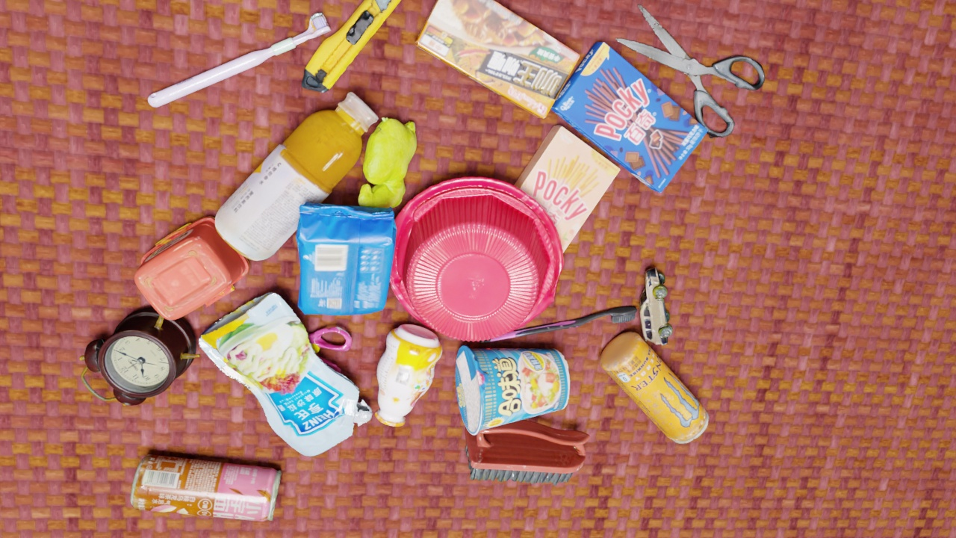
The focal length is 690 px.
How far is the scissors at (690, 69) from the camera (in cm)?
74.7
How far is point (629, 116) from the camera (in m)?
0.73
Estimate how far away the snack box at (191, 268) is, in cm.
67.8
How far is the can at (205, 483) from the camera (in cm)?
75.2
